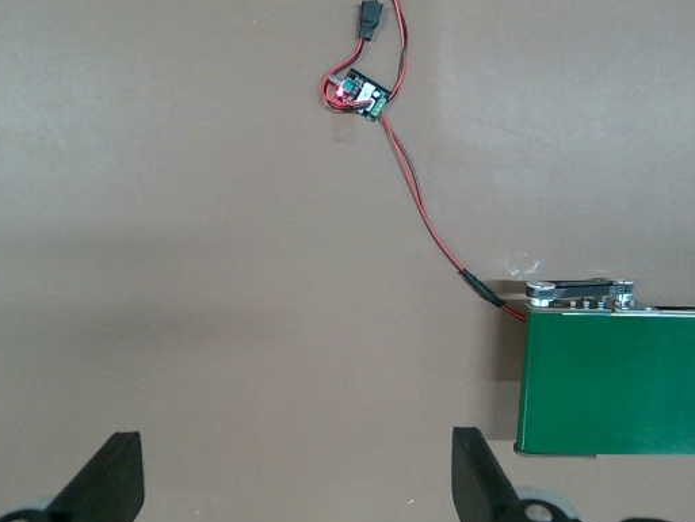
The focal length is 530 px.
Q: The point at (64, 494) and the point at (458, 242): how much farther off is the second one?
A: 46.1 centimetres.
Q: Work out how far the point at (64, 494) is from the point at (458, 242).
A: 50.2 centimetres.
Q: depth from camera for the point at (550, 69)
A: 55.1 centimetres.
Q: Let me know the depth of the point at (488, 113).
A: 55.5 centimetres.
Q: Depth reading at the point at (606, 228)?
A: 58.3 centimetres.
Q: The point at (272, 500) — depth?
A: 62.1 centimetres.
